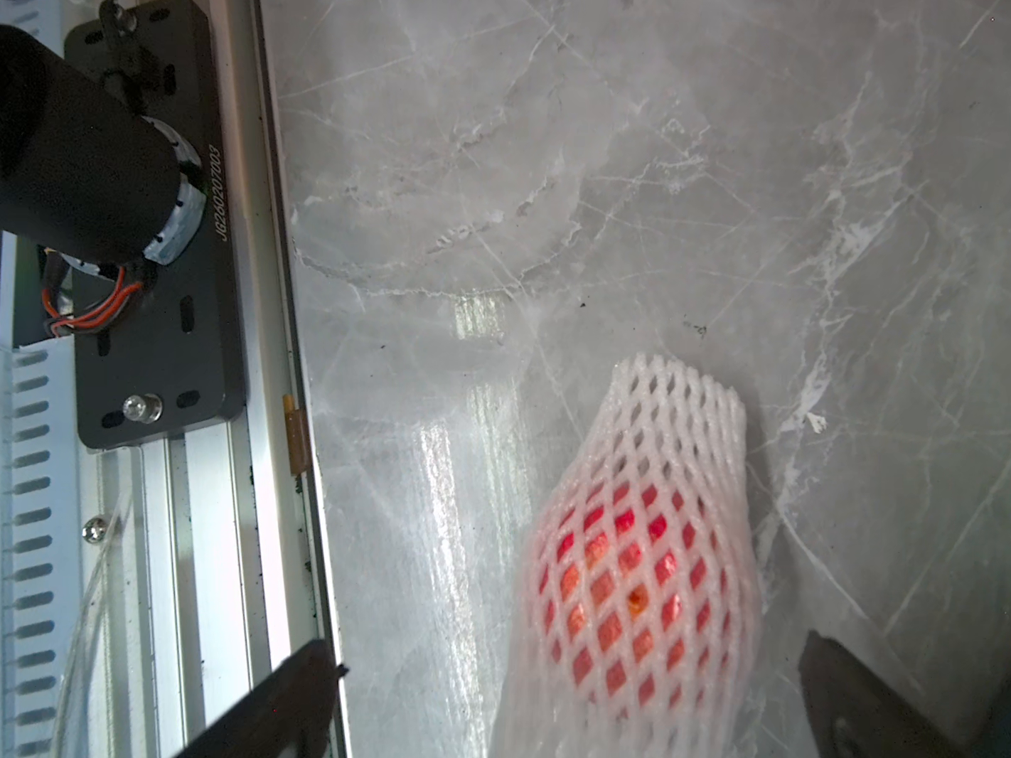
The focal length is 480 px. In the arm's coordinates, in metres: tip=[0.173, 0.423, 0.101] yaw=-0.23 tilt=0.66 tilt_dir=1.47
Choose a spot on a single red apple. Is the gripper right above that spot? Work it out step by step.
Single red apple: at (630, 594)
Spot straight below the gripper: (587, 614)
Offset right in the image ~ 0.012 m
Offset up in the image ~ 0.005 m
Image right, in the arm's axes = (cos(yaw), sin(yaw)) = (cos(-0.23), sin(-0.23)) = (0.974, -0.228)
Image up, in the arm's axes = (-sin(yaw), cos(yaw)) = (0.228, 0.974)
Move = offset right * image right + offset up * image up = 0.012 * (0.974, -0.228) + 0.005 * (0.228, 0.974) = (0.013, 0.002) m
New position = tip + move = (0.173, 0.423) + (0.013, 0.002) = (0.186, 0.425) m
Length of the move = sqrt(0.013**2 + 0.002**2) = 0.013 m
Lined up (within 0.02 m)? 0.013 < 0.02, so yes
